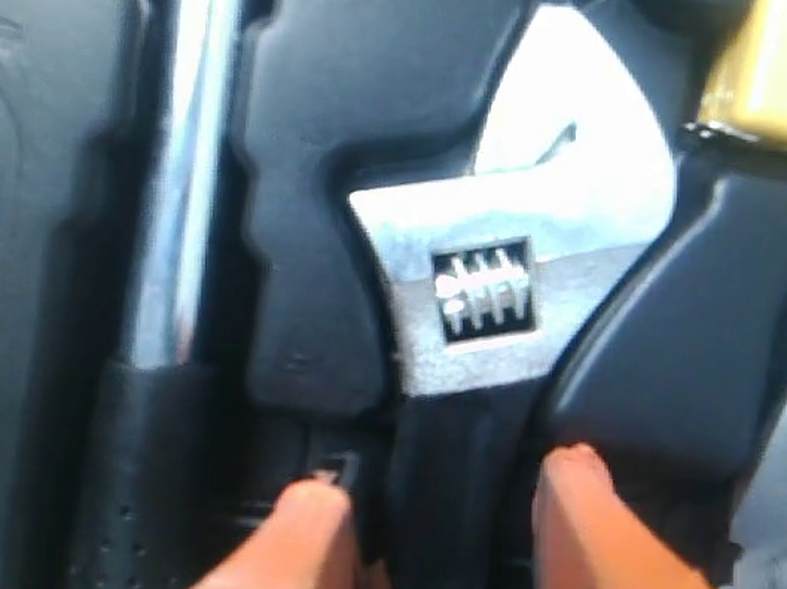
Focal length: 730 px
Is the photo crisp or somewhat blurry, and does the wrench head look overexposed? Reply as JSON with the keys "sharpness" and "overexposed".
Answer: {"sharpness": "somewhat blurry", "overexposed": true}
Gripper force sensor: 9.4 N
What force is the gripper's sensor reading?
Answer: The gripper force sensor reads 9.4 N.
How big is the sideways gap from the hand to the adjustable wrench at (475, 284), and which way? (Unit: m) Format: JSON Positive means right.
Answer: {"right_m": 0.003}
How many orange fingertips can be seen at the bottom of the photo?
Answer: Two fingertips
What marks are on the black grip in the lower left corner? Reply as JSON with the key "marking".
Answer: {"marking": "small dots"}
